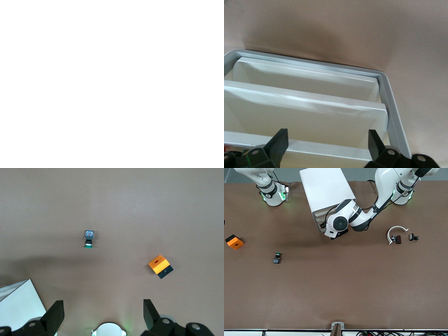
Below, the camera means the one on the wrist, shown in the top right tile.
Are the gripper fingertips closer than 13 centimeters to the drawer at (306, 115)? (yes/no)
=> Yes.
